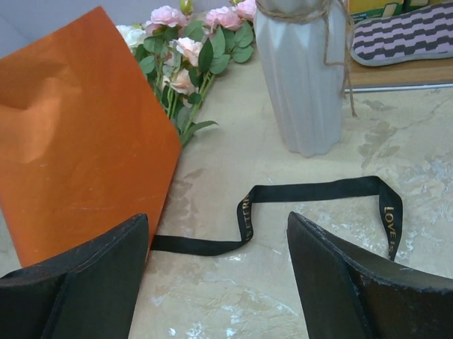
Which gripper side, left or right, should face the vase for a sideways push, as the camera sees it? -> right
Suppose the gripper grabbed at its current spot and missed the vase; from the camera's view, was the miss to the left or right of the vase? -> left
